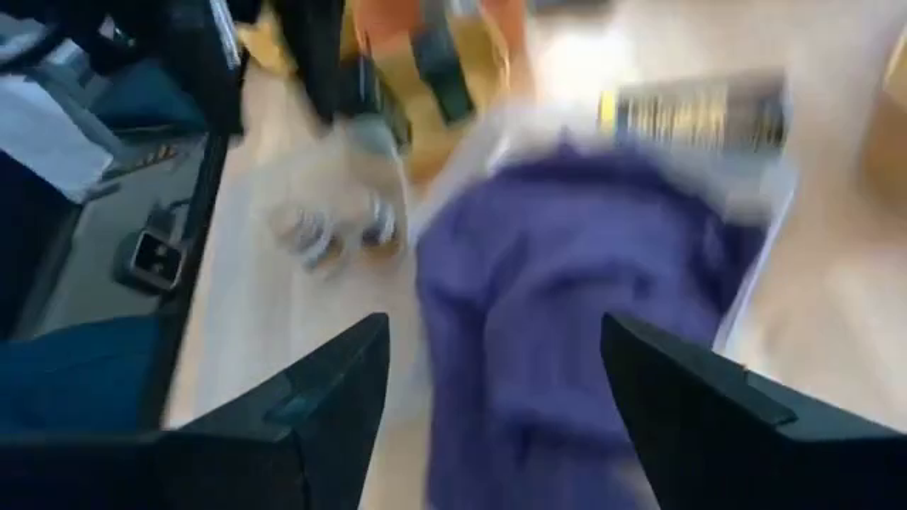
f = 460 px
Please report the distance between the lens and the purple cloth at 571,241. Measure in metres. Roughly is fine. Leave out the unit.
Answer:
0.24
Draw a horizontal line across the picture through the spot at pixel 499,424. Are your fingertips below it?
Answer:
no
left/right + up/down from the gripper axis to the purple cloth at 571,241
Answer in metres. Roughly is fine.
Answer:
right 0.05, down 0.02
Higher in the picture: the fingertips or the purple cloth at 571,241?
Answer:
the purple cloth at 571,241
